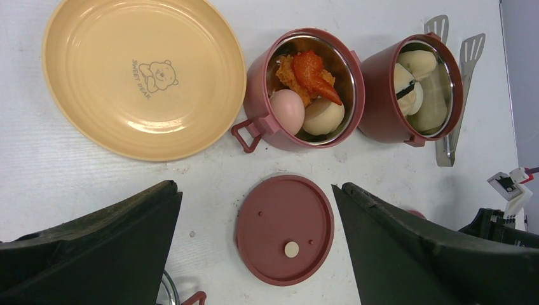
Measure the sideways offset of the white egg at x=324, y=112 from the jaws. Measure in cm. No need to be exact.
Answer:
Best guess: 7 cm right.
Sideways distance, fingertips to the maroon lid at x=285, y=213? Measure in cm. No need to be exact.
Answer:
3 cm right, approximately.
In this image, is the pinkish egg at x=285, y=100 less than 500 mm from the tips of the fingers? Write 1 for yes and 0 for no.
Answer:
1
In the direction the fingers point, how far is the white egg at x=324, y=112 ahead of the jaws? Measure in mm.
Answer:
Approx. 175 mm.
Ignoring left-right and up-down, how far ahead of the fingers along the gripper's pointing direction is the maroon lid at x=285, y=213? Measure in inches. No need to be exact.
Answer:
4 in forward.
